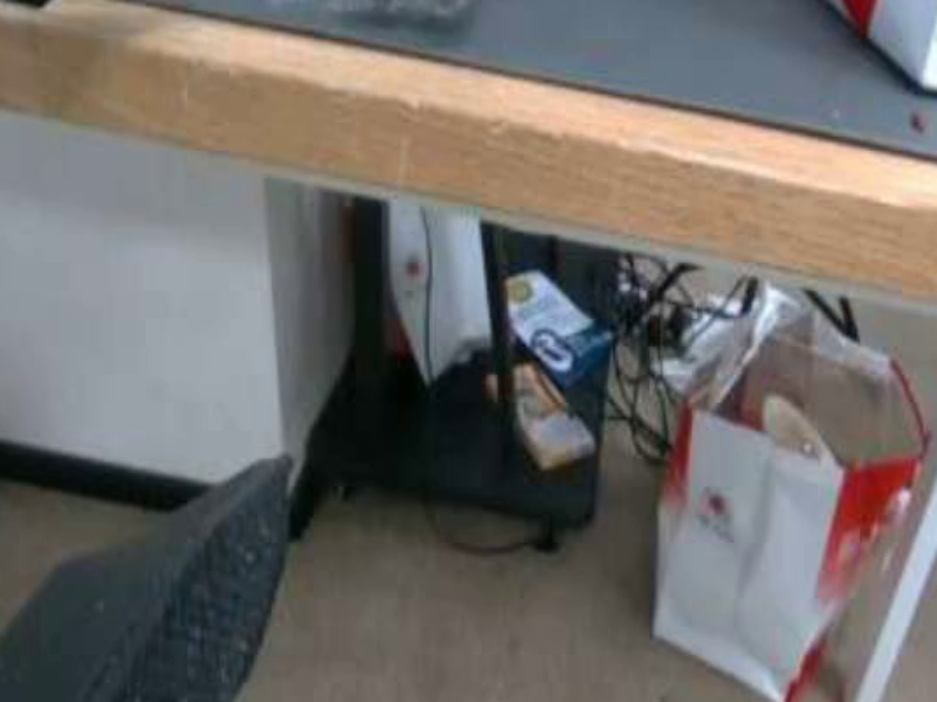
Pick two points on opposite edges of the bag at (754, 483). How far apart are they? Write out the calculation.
Physical size ~ 29.0 cm
Edge pixels: (675, 439), (881, 554)
Size in the image = sqrt((881 - 675)**2 + (554 - 439)**2) = 236 px
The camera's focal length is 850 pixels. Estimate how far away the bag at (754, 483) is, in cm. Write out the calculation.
Distance = focal length * physical size / size in the image = 850 * 29.0 / 236 = 104.4 cm
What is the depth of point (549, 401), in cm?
135.6
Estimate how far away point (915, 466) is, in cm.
105.2
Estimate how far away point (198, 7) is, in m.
0.271
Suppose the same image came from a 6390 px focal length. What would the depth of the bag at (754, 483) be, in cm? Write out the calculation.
Distance = focal length * physical size / size in the image = 6390 * 29.0 / 236 = 785.2 cm
